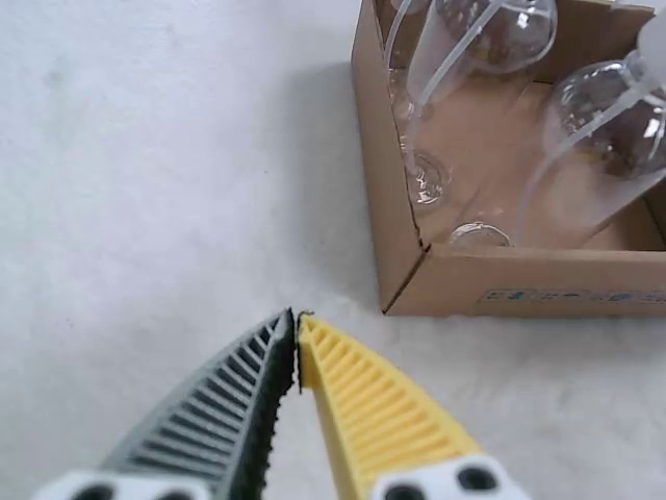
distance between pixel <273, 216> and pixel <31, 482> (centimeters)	12.7
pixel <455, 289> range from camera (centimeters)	17.0
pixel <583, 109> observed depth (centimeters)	13.7
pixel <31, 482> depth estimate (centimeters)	14.1
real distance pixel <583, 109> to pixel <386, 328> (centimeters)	10.1
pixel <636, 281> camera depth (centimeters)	17.4
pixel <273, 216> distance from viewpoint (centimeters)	21.0
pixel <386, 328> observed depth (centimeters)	18.6
